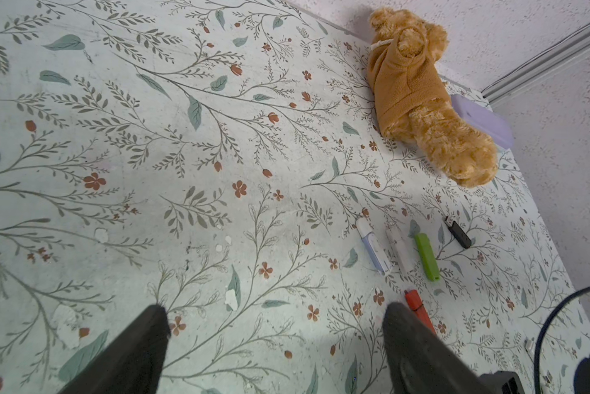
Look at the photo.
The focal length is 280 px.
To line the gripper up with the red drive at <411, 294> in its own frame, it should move 0.16 metres to the right and 0.21 metres down.
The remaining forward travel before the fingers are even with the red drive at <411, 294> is 0.18 metres.
